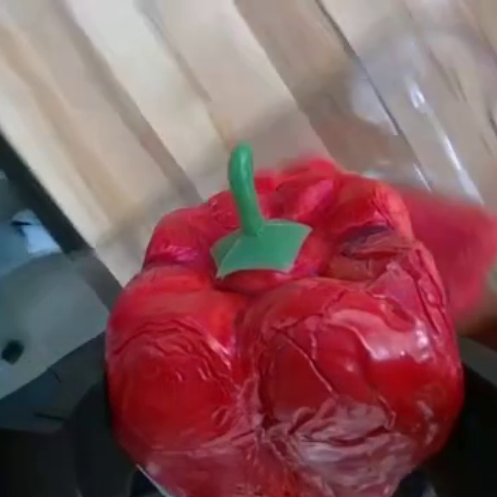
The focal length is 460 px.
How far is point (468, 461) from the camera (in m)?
0.076
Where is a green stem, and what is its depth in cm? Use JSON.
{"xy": [241, 182], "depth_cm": 9.2}
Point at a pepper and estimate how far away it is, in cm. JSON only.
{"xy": [285, 368], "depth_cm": 7.0}
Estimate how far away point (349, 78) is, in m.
0.278
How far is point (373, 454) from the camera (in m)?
0.072
